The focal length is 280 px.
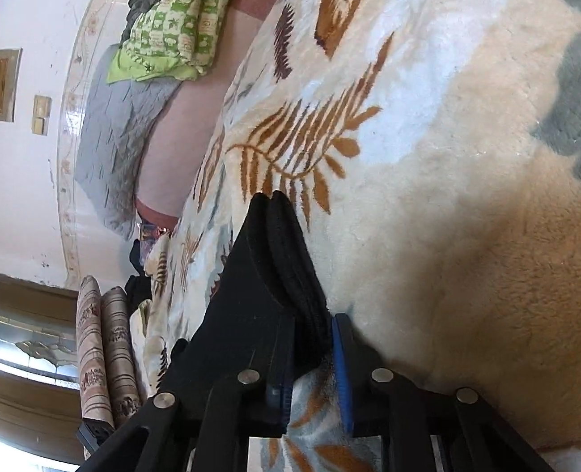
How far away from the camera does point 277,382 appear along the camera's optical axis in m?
0.071

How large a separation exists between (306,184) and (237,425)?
13.9 cm

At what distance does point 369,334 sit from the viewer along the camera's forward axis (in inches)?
3.97

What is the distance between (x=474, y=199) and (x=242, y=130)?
0.224 meters

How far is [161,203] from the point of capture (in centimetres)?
79.6

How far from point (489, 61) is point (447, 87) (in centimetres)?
2.2

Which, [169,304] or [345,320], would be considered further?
[169,304]

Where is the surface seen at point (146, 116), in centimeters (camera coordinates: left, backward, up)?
(38.2, -60.5, 31.8)

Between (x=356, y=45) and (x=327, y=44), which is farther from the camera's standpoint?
(x=327, y=44)

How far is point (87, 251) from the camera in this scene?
1.217m

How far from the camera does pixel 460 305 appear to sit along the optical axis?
0.071 metres

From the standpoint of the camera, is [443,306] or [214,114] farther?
[214,114]

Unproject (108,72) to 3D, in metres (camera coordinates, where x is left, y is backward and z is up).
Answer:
(0.528, -0.560, 0.475)

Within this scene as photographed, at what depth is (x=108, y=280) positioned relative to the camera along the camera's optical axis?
1.401 m

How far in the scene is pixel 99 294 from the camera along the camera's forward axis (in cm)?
88.0

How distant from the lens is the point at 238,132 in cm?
25.2

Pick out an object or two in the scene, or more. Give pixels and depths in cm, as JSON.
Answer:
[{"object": "blanket", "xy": [462, 159], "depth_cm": 7.6}, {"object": "pants", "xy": [287, 248], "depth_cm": 14.3}]

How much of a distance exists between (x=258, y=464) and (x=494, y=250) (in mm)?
225
